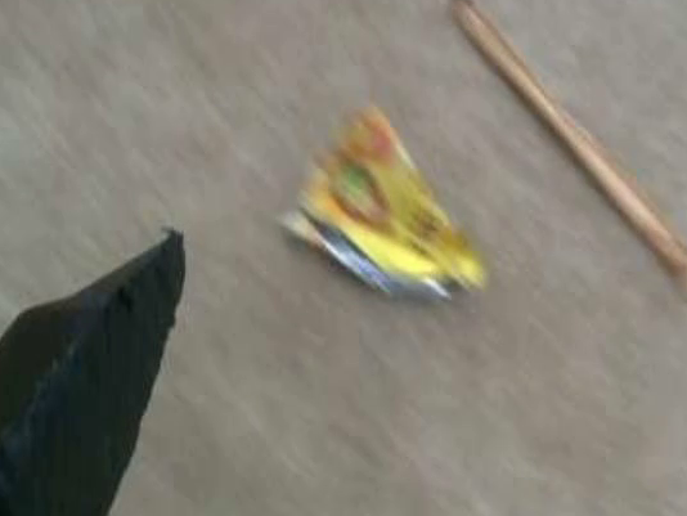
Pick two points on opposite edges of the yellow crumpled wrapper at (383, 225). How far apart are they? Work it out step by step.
Actual size ≈ 6.6 cm
Endpoints: (333, 260), (432, 193)
Size in the image = √((432 − 333)² + (260 − 193)²) = 120 px
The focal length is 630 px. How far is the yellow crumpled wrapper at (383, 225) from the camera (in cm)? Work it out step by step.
Depth = focal length × actual size ÷ size in the image = 630 × 6.6 ÷ 120 = 34.6 cm
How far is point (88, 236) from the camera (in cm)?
32.6
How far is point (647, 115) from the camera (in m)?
0.57
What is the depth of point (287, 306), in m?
0.34
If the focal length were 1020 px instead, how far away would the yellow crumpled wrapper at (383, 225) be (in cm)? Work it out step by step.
Depth = focal length × actual size ÷ size in the image = 1020 × 6.6 ÷ 120 = 56.1 cm
